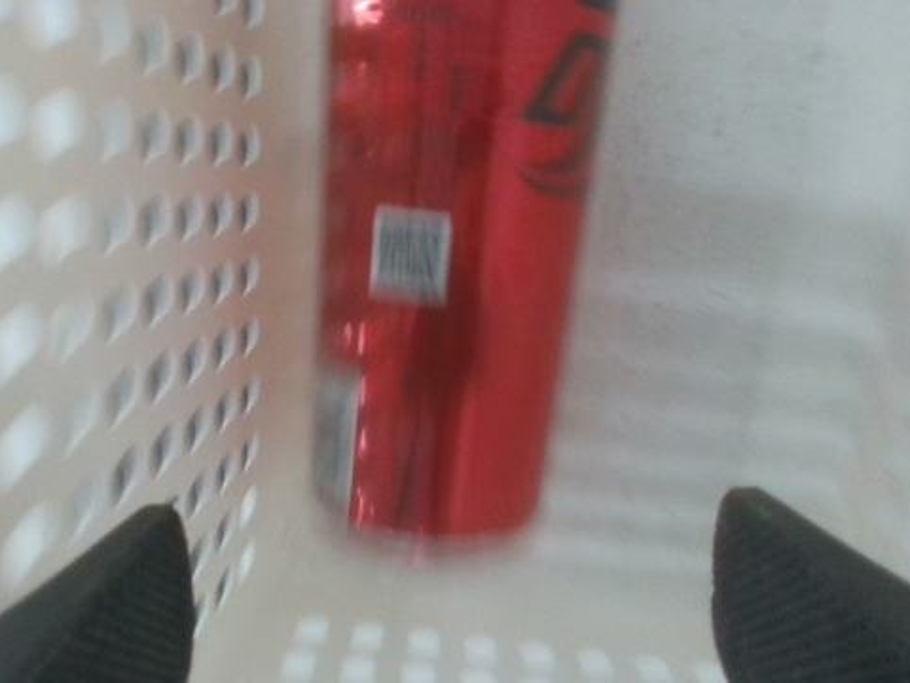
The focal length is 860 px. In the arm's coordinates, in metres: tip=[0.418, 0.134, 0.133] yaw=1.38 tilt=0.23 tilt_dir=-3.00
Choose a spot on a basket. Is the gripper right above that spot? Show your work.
Basket: at (101, 285)
Where the gripper would land: (471, 413)
Offset right in the image: about -0.064 m
Offset up in the image: about 0.036 m
Image right, in the arm's axes = (cos(yaw), sin(yaw)) = (cos(1.38), sin(1.38)) = (0.190, 0.982)
Image up, in the arm's axes = (-sin(yaw), cos(yaw)) = (-0.982, 0.190)
Move = offset right * image right + offset up * image up = -0.064 * (0.190, 0.982) + 0.036 * (-0.982, 0.190) = (-0.048, -0.056) m
New position = tip + move = (0.418, 0.134) + (-0.048, -0.056) = (0.370, 0.078) m
Distance to move = sqrt((-0.048)^2 + (-0.056)^2) = 0.074 m
Lined up (within 0.02 m)? 0.074 >= 0.02, so no
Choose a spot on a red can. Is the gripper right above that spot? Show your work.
Red can: at (452, 266)
Where the gripper would land: (471, 413)
Offset right in the image: about -0.002 m
Offset up in the image: about 0.033 m
Image right, in the arm's axes = (cos(yaw), sin(yaw)) = (cos(1.38), sin(1.38)) = (0.190, 0.982)
Image up, in the arm's axes = (-sin(yaw), cos(yaw)) = (-0.982, 0.190)
Move = offset right * image right + offset up * image up = -0.002 * (0.190, 0.982) + 0.033 * (-0.982, 0.190) = (-0.033, 0.004) m
New position = tip + move = (0.418, 0.134) + (-0.033, 0.004) = (0.385, 0.138) m
Distance to move = sqrt((-0.033)^2 + 0.004^2) = 0.033 m
Lined up (within 0.02 m)? 0.033 >= 0.02, so no
